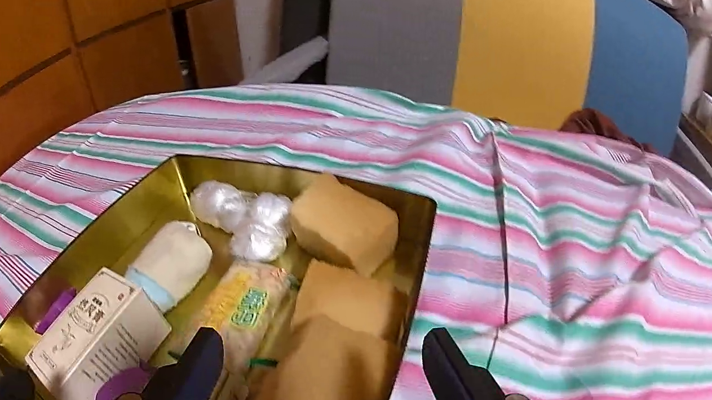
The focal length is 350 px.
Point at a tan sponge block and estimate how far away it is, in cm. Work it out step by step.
Location: (343, 227)
Opposite edges: (294, 200), (391, 253)
Span in the image = sqrt((391 - 294)^2 + (253 - 200)^2) = 111 px
True span ≈ 8.5 cm
Distance = focal length * true span / span in the image = 350 * 8.5 / 111 = 26.8 cm
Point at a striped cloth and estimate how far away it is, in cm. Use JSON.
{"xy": [587, 270], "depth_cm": 25.0}
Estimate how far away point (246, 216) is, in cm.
28.7
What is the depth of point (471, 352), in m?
0.202
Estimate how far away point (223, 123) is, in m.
0.492
